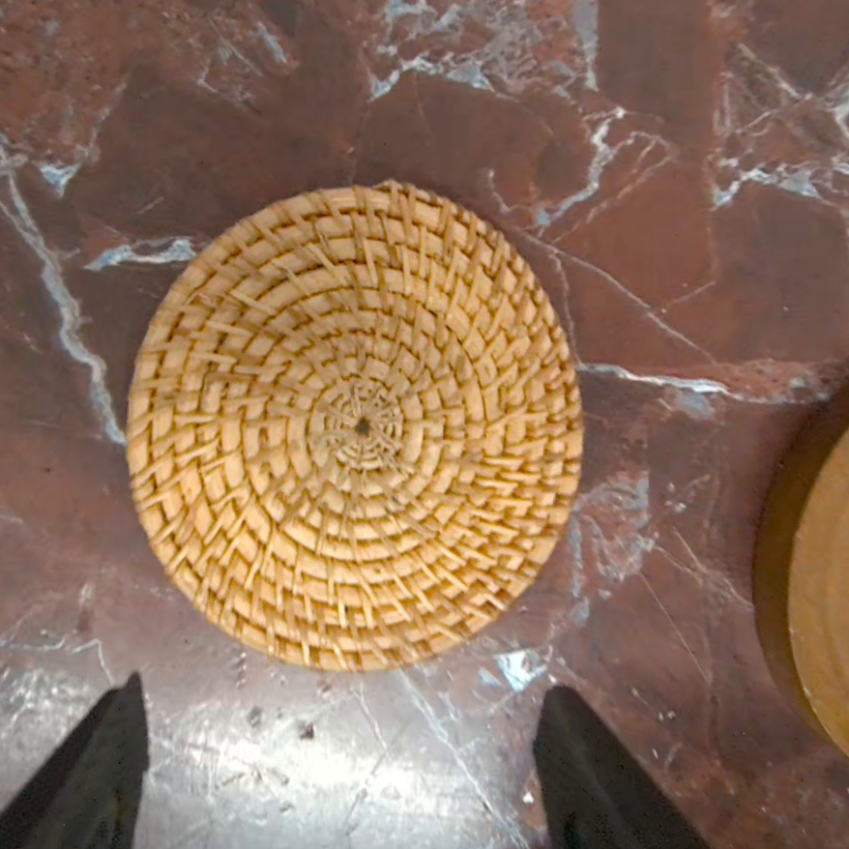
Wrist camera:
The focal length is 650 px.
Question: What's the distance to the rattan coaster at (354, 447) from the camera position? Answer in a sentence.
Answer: The camera is separated from the rattan coaster at (354, 447) by 15.2 centimeters.

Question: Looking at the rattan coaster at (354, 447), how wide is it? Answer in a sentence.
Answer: A gripper closing on the rattan coaster at (354, 447) needs an opening of about 10.6 centimeters.

